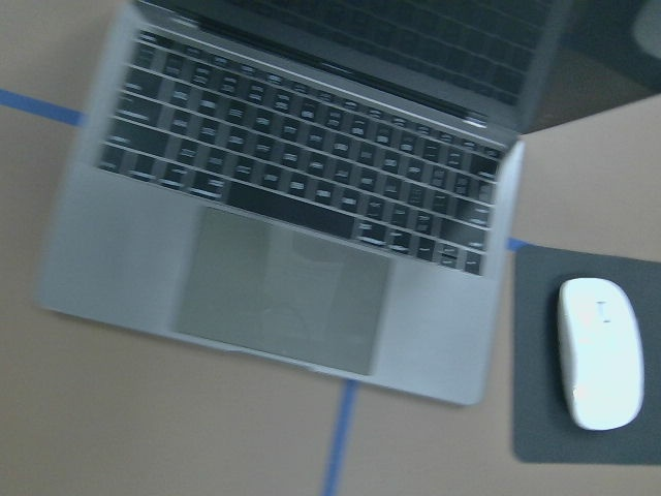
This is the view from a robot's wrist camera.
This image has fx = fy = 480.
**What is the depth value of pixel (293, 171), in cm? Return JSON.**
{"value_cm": 32.7}

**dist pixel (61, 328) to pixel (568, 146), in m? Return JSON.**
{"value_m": 0.391}

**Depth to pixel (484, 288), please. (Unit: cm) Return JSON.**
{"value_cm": 35.2}

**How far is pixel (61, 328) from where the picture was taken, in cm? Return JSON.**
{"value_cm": 28.7}

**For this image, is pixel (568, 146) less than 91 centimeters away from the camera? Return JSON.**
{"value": true}

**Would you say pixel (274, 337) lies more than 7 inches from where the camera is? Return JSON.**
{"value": true}

